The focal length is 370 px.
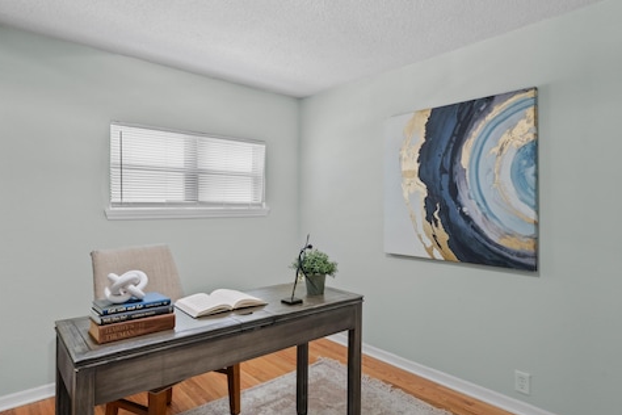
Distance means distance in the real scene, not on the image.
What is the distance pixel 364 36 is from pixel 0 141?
2.44 metres

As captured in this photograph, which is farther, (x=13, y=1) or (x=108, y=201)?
(x=108, y=201)

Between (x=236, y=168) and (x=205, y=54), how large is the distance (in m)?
1.08

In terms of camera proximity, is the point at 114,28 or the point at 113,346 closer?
the point at 113,346

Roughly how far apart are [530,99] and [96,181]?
117 inches

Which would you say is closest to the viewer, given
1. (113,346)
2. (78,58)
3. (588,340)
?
(113,346)

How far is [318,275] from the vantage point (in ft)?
6.34

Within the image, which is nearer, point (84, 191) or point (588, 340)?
point (588, 340)

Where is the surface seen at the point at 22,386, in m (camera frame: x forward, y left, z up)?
(2.36, 1.89, -1.17)

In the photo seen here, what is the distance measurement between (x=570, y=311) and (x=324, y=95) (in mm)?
2669

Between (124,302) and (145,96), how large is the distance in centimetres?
206

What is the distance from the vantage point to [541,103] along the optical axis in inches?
92.0

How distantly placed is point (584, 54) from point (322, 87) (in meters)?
2.06

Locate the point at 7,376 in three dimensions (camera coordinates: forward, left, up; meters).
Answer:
(2.31, 1.95, -1.08)

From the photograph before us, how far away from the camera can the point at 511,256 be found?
243cm

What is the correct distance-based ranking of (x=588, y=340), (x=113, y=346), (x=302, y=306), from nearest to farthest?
(x=113, y=346) < (x=302, y=306) < (x=588, y=340)

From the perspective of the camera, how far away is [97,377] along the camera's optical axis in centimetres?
116

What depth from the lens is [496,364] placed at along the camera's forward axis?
2.53 metres

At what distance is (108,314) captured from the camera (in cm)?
127

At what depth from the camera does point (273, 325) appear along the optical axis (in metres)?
1.62

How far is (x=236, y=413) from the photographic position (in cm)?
224

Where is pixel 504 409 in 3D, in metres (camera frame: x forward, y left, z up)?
(2.45, -1.24, -1.30)

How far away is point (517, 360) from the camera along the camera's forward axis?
7.99 feet
